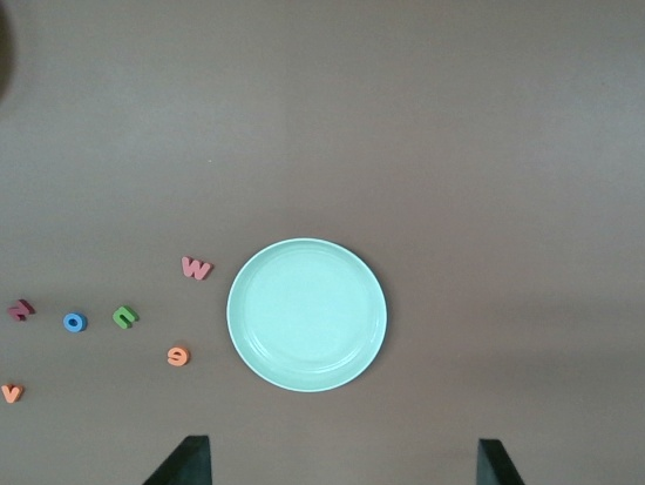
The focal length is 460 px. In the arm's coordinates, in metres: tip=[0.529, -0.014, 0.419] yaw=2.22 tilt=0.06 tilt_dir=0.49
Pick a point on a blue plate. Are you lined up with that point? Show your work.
Blue plate: at (306, 304)
Going straight down, the gripper lands at: (369, 275)
Error right in the picture ≈ -0.080 m
Error up in the picture ≈ -0.040 m
Picture right, in the arm's axes = (cos(yaw), sin(yaw)) = (cos(2.22), sin(2.22)) = (-0.605, 0.797)
Picture up, in the arm's axes = (-sin(yaw), cos(yaw)) = (-0.797, -0.605)
Move = error right · picture right + error up · picture up = -0.080 · (-0.605, 0.797) + (-0.040) · (-0.797, -0.605) = (0.080, -0.040) m
Target = tip + move = (0.529, -0.014) + (0.080, -0.040) = (0.609, -0.054) m
Distance to move = √(0.080² + (-0.040)²) = 0.089 m
Lined up (within 0.02 m)? 0.089 ≥ 0.02, so no
